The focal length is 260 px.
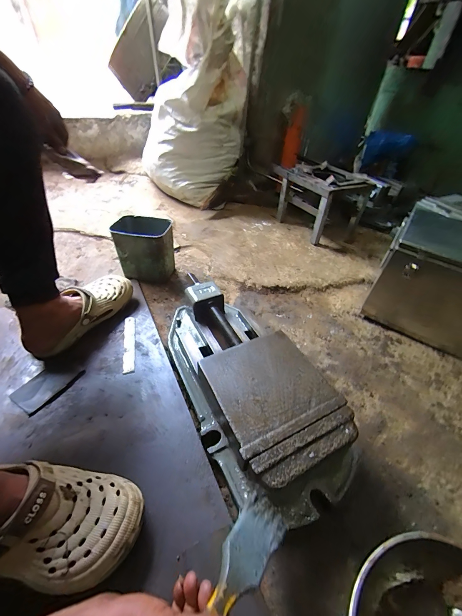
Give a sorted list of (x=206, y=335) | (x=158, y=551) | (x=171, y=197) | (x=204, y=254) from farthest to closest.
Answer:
(x=171, y=197) → (x=204, y=254) → (x=206, y=335) → (x=158, y=551)

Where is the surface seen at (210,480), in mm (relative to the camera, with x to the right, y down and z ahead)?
(-33, 272, 416)

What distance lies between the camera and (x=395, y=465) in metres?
0.465

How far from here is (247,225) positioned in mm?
1108

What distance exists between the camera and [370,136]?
1393mm

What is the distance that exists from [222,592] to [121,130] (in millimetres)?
2053

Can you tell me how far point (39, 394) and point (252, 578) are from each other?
47.0cm

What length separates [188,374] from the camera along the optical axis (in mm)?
531

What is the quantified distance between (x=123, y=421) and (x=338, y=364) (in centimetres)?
47.4

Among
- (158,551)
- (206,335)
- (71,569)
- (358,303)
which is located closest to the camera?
(71,569)

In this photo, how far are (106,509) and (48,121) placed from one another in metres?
0.662

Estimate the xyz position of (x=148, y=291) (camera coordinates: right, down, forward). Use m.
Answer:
(-0.248, -0.051, 0.789)

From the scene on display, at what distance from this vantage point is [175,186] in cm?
123.8

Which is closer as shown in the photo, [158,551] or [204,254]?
[158,551]

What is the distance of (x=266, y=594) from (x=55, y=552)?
0.858 ft

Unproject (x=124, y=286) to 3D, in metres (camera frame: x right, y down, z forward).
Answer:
(-0.277, -0.056, 0.689)

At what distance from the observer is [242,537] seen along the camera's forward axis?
28.1 cm

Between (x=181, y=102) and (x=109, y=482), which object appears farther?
(x=181, y=102)

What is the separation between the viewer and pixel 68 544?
0.317m

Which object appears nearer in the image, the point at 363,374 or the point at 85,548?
the point at 85,548

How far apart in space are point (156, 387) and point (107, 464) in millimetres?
148

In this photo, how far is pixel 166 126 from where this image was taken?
1.187 meters

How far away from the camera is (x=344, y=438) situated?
37.5 centimetres
